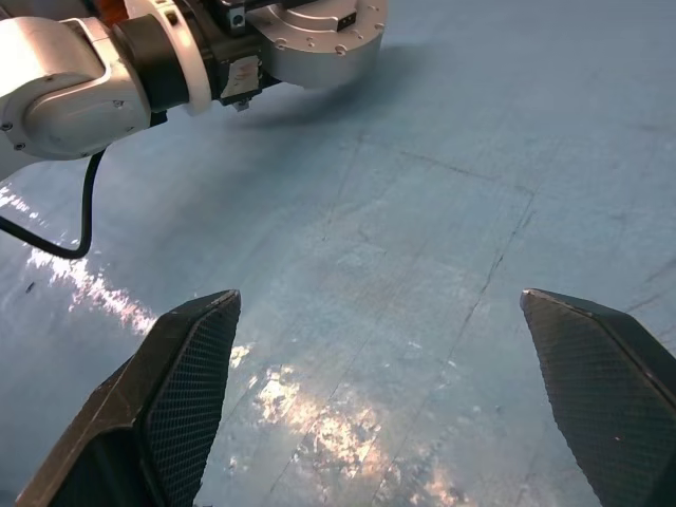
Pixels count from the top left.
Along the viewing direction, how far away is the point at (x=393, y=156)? 24.4 centimeters
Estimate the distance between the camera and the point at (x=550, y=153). 20.1 centimeters
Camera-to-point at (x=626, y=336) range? 7.1 centimeters
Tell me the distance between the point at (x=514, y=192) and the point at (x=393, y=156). 7.5 centimeters
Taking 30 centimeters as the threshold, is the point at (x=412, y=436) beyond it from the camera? no
